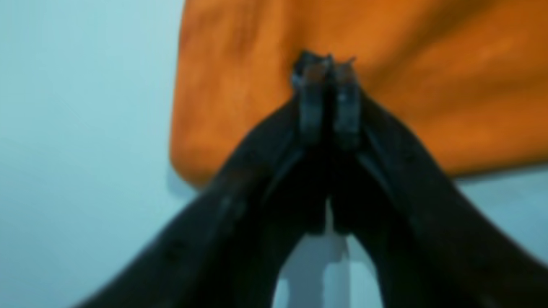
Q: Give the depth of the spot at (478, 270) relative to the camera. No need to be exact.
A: 5 cm, roughly.
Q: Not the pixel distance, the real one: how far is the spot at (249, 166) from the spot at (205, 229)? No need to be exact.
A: I'd say 2 cm.
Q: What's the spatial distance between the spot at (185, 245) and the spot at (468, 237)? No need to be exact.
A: roughly 5 cm
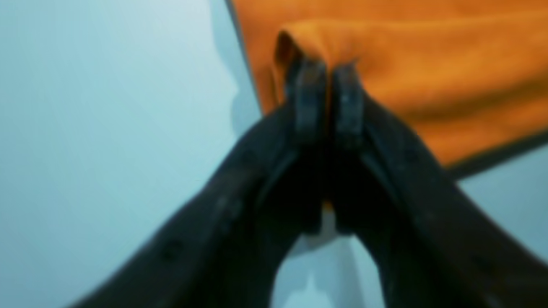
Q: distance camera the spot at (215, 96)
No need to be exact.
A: Depth: 15 cm.
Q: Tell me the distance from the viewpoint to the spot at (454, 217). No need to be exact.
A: About 6 cm.
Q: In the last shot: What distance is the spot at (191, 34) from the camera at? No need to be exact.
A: Looks like 15 cm.
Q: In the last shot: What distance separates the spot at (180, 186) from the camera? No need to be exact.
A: About 15 cm.
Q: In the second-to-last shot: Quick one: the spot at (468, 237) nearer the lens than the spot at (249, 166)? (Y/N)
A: Y
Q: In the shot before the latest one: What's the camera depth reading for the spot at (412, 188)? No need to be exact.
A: I'd say 7 cm.
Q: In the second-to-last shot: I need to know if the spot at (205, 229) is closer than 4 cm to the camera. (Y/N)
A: N
